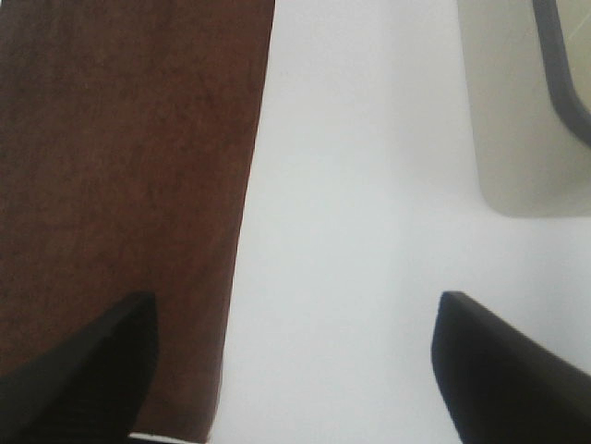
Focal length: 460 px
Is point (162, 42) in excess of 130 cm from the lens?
No
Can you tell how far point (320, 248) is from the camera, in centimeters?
45.0 cm
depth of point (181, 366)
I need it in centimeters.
42.3 cm
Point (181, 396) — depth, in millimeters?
418 mm
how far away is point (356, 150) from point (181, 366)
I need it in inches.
10.6 in
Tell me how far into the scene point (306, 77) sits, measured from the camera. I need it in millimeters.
505 mm
